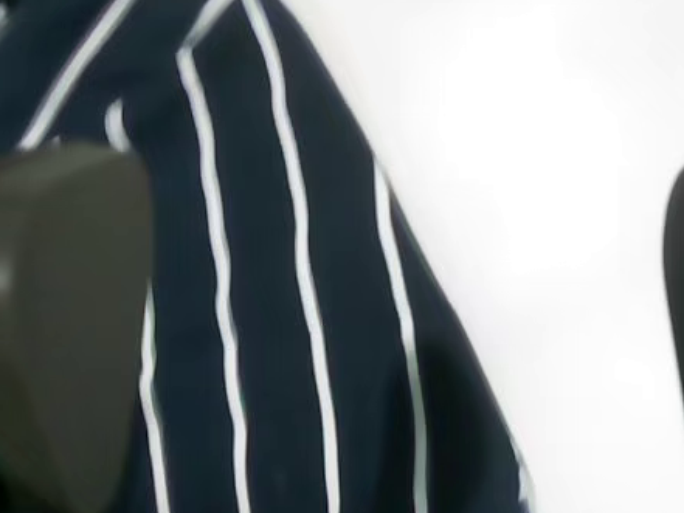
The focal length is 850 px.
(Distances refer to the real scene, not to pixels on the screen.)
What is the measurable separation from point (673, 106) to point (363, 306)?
0.094 meters

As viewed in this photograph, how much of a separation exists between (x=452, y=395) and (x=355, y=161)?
0.223 feet

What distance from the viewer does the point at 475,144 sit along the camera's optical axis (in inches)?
8.83

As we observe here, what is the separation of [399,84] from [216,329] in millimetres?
84

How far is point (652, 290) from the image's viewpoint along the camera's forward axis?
204 millimetres

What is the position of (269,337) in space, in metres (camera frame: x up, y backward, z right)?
(-0.022, -0.235, -0.019)

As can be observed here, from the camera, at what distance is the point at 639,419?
0.201 m

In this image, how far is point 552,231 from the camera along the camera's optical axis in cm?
21.4

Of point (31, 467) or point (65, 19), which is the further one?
point (65, 19)

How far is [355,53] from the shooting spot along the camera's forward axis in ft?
0.786

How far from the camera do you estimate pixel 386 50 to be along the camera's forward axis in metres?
0.236

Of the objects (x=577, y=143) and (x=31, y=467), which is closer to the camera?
(x=31, y=467)

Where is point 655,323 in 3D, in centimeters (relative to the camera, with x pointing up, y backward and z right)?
(-1.6, -20.2, 7.7)

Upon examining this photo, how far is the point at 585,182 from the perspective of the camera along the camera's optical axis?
213mm

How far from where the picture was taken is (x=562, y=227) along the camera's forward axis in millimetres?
213

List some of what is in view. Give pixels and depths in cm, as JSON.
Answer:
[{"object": "t-shirt", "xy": [272, 241], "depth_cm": 23.7}]

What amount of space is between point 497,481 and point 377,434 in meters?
0.033
